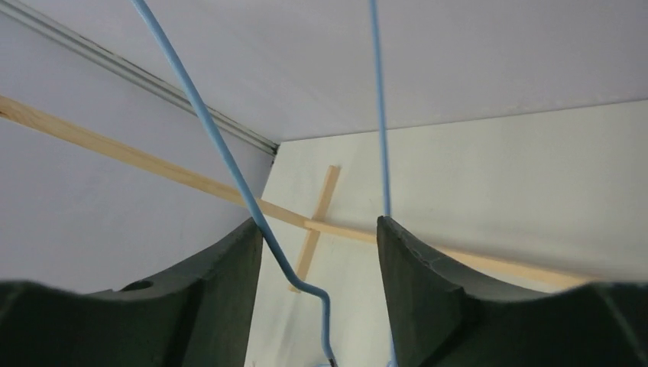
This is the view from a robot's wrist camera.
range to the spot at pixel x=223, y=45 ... 22.1 inches
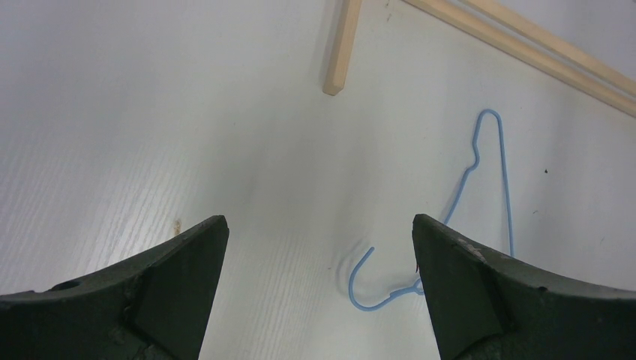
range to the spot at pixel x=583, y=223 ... 17.1 inches
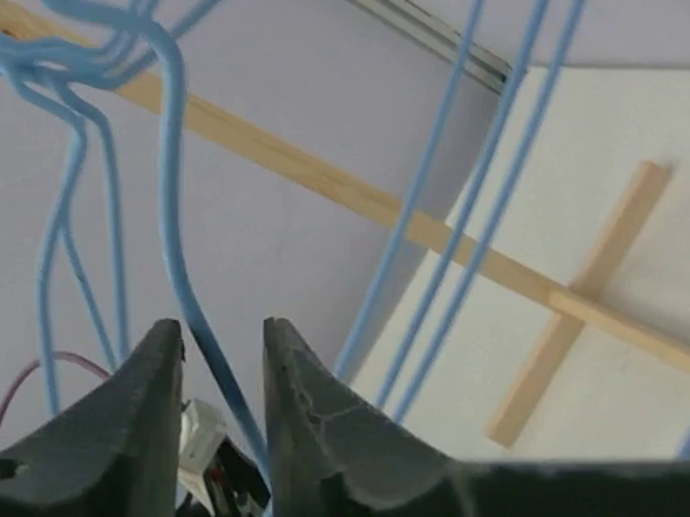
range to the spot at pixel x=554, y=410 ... 25.1 inches
